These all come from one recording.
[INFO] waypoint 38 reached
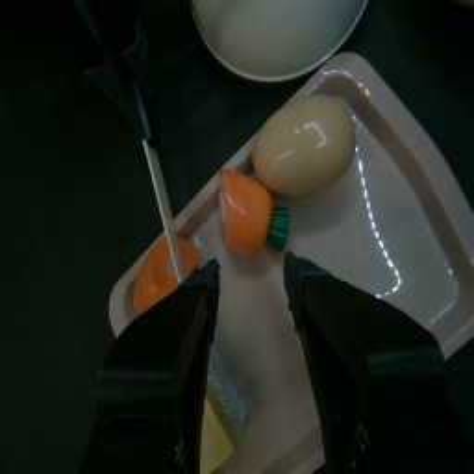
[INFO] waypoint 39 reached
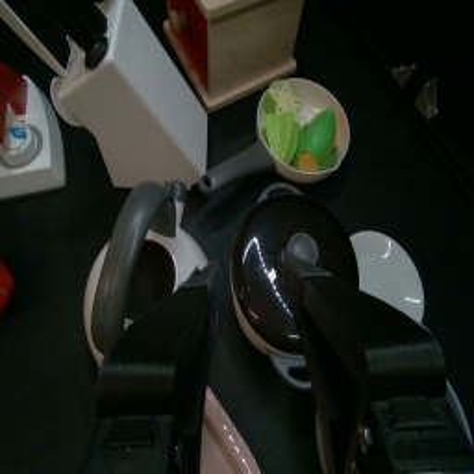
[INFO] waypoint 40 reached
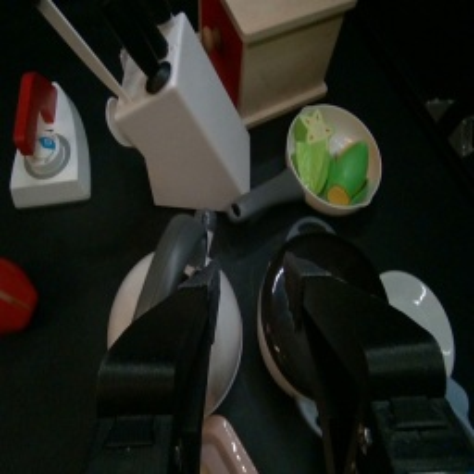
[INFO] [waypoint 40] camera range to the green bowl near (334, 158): 36 centimetres
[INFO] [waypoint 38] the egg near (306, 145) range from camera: 15 centimetres
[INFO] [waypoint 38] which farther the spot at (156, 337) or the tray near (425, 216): The tray near (425, 216)
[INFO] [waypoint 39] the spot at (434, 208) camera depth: 36 centimetres
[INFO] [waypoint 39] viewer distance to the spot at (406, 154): 39 centimetres
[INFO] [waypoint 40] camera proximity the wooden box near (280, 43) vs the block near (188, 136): The block
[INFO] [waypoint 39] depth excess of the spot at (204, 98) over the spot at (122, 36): 14 centimetres
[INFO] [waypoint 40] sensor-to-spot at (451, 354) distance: 30 centimetres
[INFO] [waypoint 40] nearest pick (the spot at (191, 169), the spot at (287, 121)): The spot at (191, 169)
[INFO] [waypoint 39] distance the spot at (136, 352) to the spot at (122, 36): 24 centimetres
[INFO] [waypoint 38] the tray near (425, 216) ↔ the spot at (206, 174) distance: 14 centimetres
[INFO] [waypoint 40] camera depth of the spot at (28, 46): 41 centimetres
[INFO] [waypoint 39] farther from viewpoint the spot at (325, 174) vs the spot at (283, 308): The spot at (325, 174)
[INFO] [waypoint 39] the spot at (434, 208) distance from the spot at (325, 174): 15 centimetres
